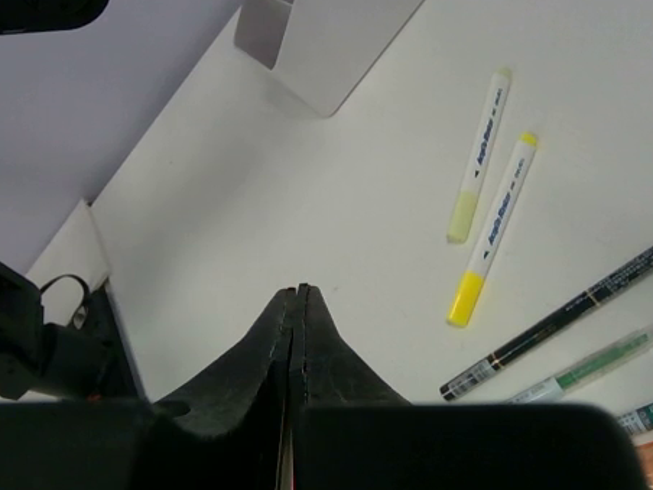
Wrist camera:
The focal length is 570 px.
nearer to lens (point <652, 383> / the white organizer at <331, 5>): Point <652, 383>
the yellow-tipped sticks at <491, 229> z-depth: 335 mm
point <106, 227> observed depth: 679 mm
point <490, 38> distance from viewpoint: 398 mm
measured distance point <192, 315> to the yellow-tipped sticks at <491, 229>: 275 mm
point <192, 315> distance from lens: 494 mm
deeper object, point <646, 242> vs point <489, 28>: Point <489, 28>
